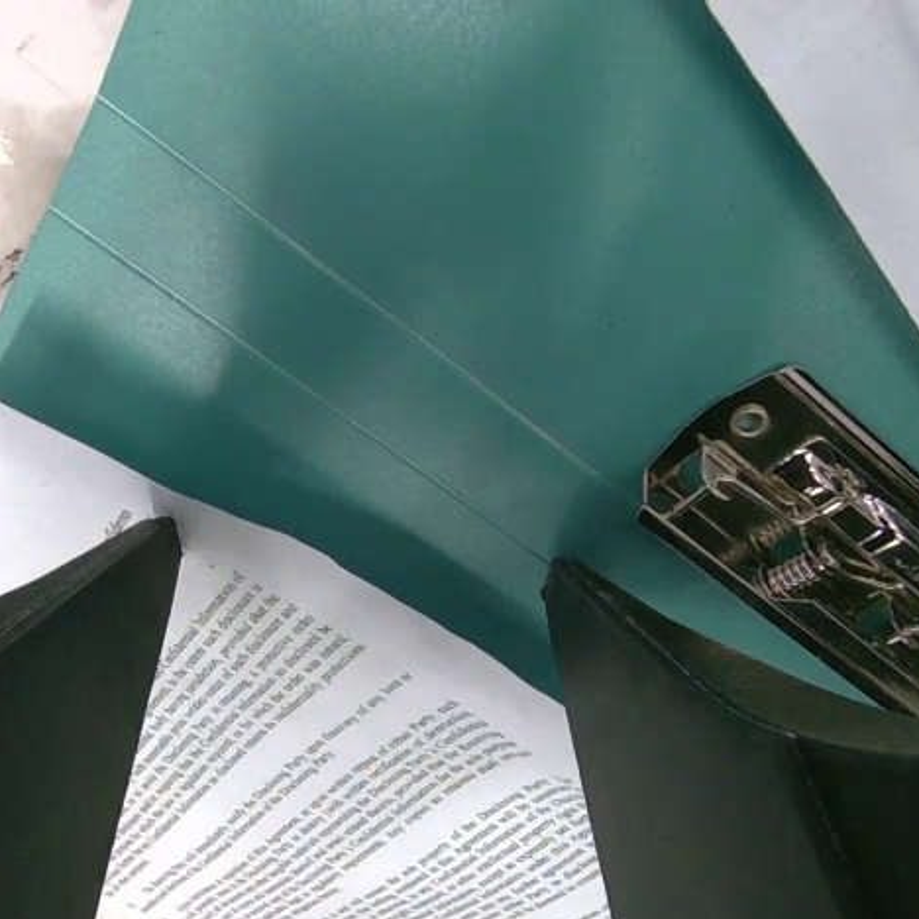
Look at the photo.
Q: sideways move needed to align with the metal clip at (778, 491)? Round it. Use a full sentence.
A: The left-right offset of the metal clip with respect to the end effector is 7cm to the right.
